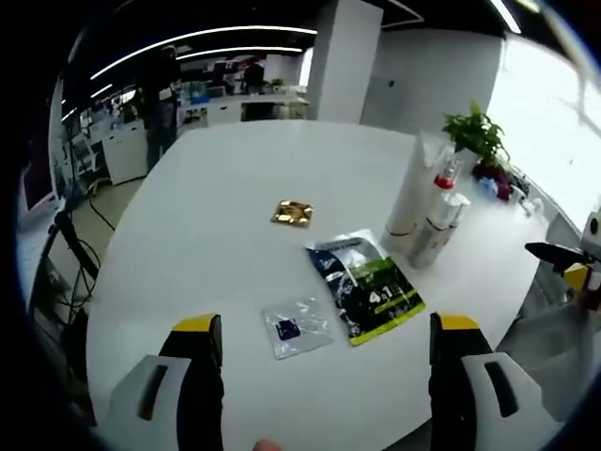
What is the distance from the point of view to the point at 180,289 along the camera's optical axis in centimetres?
20.0

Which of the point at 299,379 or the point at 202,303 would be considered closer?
the point at 299,379

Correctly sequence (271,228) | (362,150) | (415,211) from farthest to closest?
(362,150) → (271,228) → (415,211)

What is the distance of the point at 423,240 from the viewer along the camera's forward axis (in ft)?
0.82

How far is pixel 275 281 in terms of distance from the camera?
23.7 centimetres

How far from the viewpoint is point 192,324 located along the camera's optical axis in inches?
3.11

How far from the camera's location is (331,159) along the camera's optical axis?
55.5 centimetres

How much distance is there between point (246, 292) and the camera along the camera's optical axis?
218 mm

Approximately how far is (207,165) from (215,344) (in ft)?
1.65

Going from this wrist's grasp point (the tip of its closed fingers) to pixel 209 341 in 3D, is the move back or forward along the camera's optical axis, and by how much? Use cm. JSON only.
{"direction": "back", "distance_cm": 5.3}

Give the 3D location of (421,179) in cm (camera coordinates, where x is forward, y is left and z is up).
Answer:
(22.2, -12.8, 6.5)

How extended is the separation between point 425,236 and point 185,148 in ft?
2.45

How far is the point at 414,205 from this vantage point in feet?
0.81

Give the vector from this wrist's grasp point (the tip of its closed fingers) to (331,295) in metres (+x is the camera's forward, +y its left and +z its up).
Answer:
(0.108, -0.018, -0.027)

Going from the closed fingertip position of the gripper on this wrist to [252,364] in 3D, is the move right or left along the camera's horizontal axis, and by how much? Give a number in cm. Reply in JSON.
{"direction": "left", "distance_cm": 6.4}

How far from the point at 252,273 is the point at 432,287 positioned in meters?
0.26

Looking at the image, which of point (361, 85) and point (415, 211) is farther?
point (361, 85)

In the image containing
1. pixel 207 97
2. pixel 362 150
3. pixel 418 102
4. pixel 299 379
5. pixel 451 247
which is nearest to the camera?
pixel 299 379

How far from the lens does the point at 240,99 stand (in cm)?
188.0

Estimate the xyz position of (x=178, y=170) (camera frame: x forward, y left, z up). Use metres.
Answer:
(0.420, 0.378, 0.164)

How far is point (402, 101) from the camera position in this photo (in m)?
2.28

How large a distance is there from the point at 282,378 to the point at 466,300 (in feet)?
0.94

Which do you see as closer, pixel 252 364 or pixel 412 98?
pixel 252 364

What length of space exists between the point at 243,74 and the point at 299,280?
13.959 ft

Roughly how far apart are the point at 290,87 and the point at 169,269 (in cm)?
513.5

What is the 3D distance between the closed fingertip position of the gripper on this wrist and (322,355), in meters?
0.09

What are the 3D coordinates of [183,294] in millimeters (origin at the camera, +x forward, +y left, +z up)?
(197, 169, -78)
